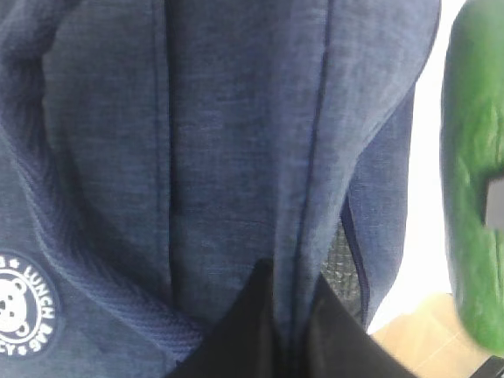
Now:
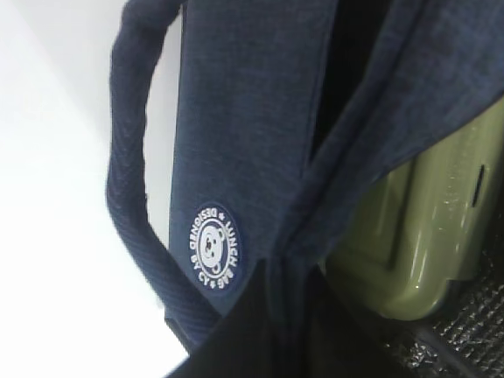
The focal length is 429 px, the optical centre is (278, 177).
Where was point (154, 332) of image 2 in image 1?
out of view
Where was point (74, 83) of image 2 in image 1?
out of view
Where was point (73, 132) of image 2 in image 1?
out of view
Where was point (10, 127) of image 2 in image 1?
out of view
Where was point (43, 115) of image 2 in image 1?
out of view
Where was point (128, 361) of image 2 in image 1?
out of view
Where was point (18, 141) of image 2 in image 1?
out of view
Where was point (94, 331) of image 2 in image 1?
out of view
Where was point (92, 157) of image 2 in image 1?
out of view
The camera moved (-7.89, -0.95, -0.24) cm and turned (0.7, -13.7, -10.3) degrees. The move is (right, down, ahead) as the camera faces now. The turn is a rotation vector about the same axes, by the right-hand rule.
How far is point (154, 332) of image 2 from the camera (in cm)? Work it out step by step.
In image 1: out of view, so can't triangulate
Estimated depth ≈ 27.0 cm
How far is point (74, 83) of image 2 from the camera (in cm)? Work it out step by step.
In image 1: out of view, so can't triangulate
Estimated depth ≈ 22.3 cm
